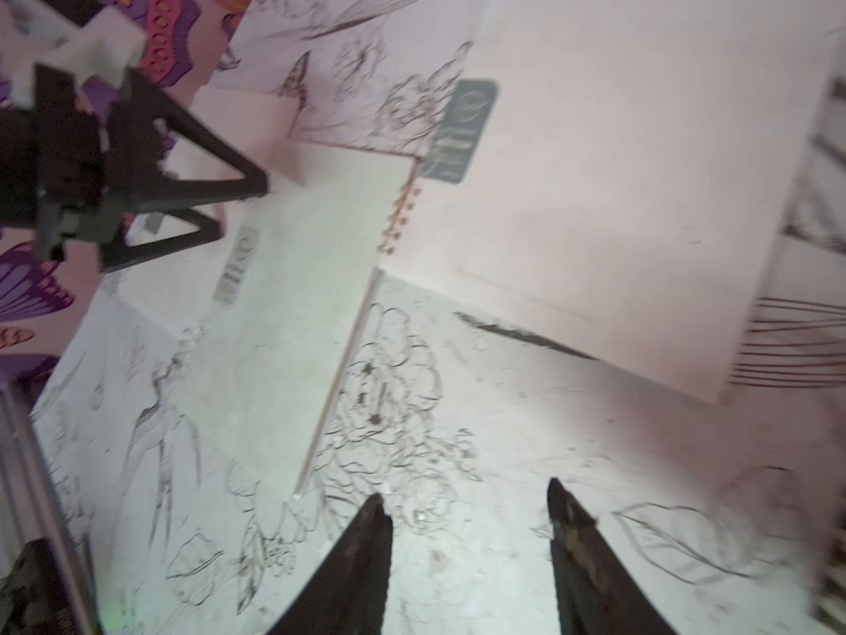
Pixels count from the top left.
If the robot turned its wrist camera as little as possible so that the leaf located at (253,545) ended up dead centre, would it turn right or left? left
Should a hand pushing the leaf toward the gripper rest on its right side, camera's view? no
